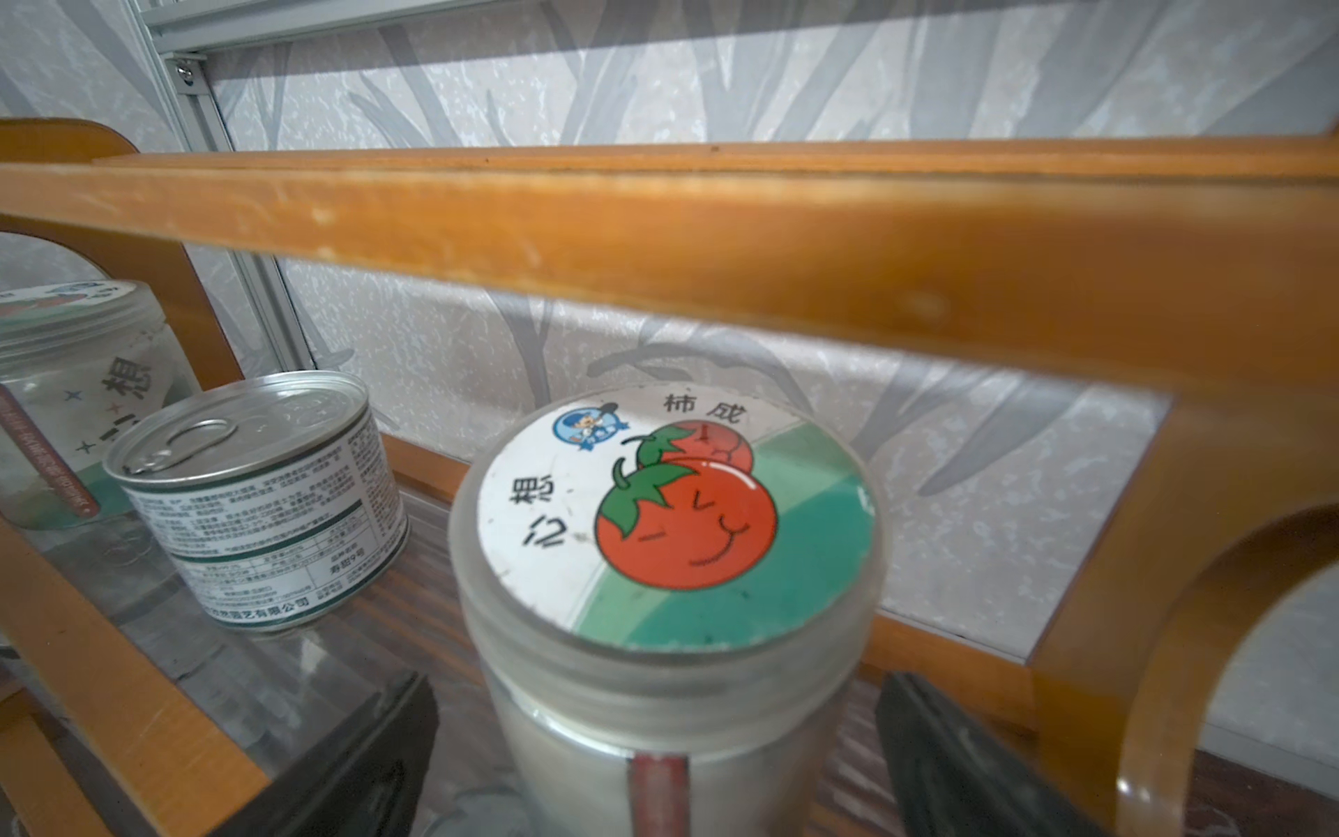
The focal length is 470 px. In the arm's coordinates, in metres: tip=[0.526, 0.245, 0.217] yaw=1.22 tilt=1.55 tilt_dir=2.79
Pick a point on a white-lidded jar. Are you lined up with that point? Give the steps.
White-lidded jar: pixel (667, 556)
Spot straight below the gripper: (657, 689)
Offset right in the image ≈ 0.003 m
Offset up in the image ≈ -0.001 m
Image right, in the arm's axes = (cos(yaw), sin(yaw)) = (cos(1.22), sin(1.22)) = (0.344, 0.939)
Image up, in the arm's axes = (-sin(yaw), cos(yaw)) = (-0.939, 0.344)
Move = offset right · image right + offset up · image up = 0.003 · (0.344, 0.939) + (-0.001) · (-0.939, 0.344) = (0.002, 0.002) m
Goal = tip + move = (0.526, 0.245) + (0.002, 0.002) = (0.528, 0.247) m
Length of the move = √(0.002² + 0.002²) = 0.003 m
Lined up (within 0.02 m)? 0.003 < 0.02, so yes
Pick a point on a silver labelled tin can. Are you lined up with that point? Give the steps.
Silver labelled tin can: pixel (253, 472)
Spot straight below the gripper: (657, 689)
Offset right in the image ≈ -0.126 m
Offset up in the image ≈ 0.062 m
Image right, in the arm's axes = (cos(yaw), sin(yaw)) = (cos(1.22), sin(1.22)) = (0.344, 0.939)
Image up, in the arm's axes = (-sin(yaw), cos(yaw)) = (-0.939, 0.344)
Move = offset right · image right + offset up · image up = -0.126 · (0.344, 0.939) + 0.062 · (-0.939, 0.344) = (-0.102, -0.097) m
Goal = tip + move = (0.526, 0.245) + (-0.102, -0.097) = (0.424, 0.148) m
Length of the move = √((-0.102)² + (-0.097)²) = 0.141 m
Lined up (within 0.02 m)? 0.141 ≥ 0.02, so no
